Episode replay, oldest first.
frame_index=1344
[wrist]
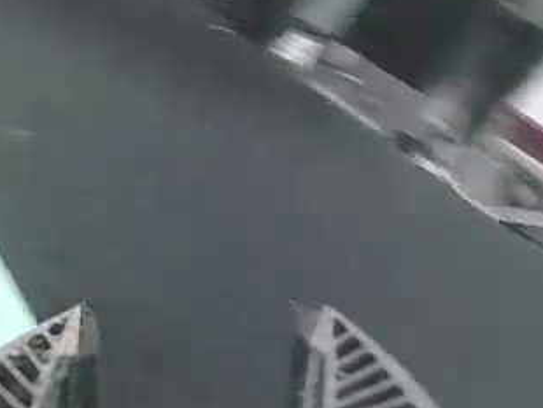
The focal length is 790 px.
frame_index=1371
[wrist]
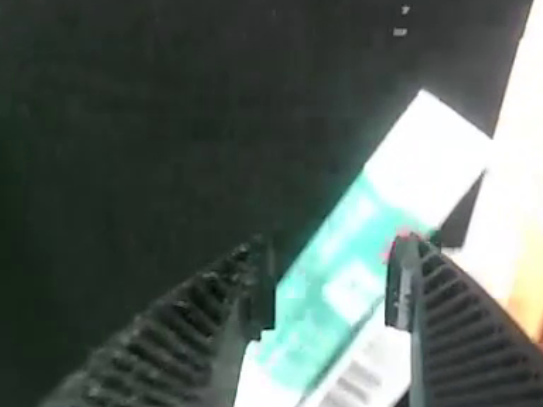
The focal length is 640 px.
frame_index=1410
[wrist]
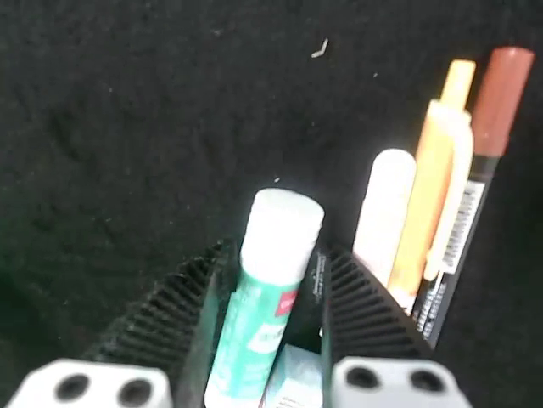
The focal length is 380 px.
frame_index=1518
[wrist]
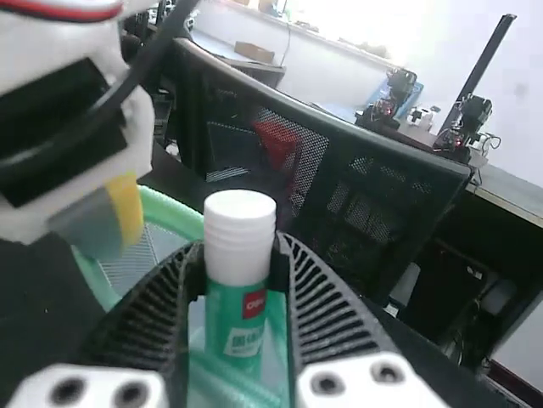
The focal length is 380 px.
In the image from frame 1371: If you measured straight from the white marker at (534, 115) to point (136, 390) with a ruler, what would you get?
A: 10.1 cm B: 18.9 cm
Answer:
A
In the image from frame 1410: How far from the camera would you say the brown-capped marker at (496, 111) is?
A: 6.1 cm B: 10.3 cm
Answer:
B
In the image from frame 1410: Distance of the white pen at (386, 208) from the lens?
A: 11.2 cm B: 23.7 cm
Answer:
A
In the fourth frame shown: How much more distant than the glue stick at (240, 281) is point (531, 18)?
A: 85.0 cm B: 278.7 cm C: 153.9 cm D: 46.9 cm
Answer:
C
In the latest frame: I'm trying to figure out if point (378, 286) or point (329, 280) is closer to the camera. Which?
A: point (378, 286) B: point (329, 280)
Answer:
B
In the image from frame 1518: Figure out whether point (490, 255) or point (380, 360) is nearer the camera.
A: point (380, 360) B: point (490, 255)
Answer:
A
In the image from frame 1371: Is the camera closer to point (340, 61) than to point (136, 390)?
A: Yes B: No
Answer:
B
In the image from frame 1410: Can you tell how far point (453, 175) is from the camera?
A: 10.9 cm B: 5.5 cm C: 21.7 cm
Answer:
A
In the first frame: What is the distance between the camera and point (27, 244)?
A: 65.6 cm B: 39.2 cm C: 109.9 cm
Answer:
B
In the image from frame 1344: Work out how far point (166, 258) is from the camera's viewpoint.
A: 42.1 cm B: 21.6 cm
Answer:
A
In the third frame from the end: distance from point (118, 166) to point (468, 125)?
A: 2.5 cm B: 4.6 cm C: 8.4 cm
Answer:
C
